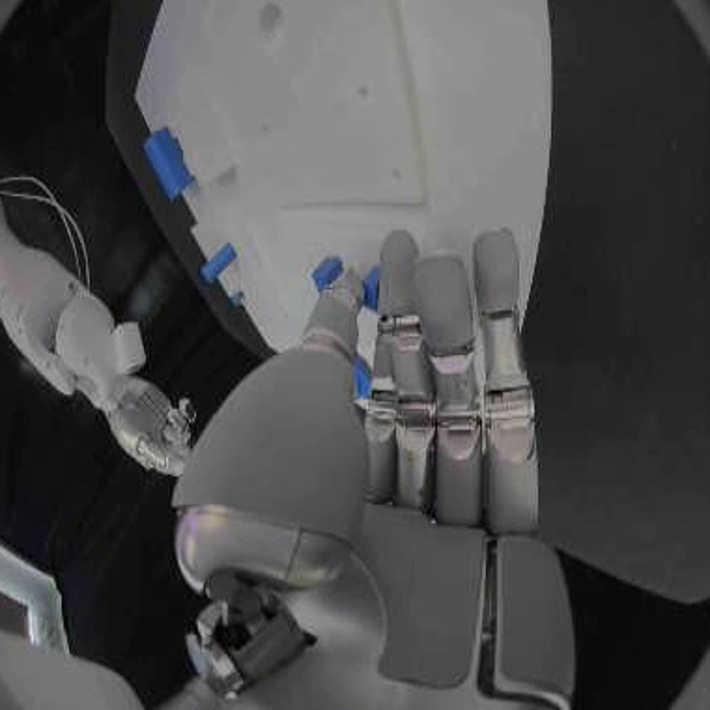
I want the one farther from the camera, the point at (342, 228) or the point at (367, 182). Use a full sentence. Of the point at (342, 228) and the point at (367, 182), the one with the larger depth is the point at (342, 228).
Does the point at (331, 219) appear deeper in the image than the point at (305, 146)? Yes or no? Yes
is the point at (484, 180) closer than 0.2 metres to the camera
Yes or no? Yes
